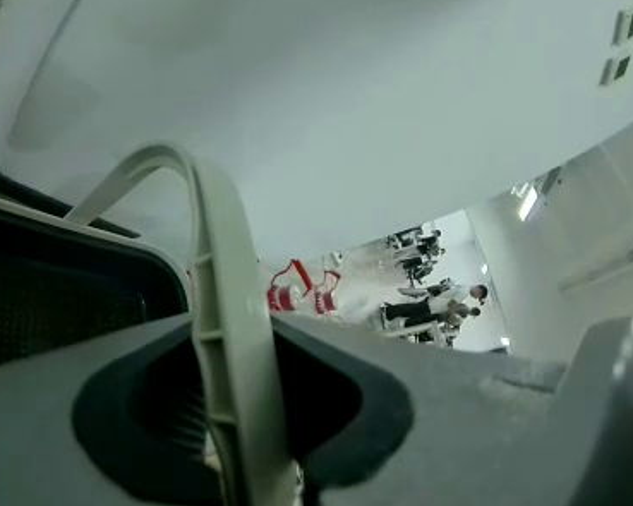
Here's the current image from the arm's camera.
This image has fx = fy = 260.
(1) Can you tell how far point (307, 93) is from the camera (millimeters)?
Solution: 327 mm.
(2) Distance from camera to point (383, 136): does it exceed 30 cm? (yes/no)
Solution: Yes.
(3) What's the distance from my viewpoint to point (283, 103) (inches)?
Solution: 13.2 in.
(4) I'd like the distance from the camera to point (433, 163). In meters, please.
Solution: 0.562 m.
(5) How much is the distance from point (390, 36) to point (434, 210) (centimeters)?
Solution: 61.2 cm.
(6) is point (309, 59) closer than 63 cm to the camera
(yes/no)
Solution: Yes.
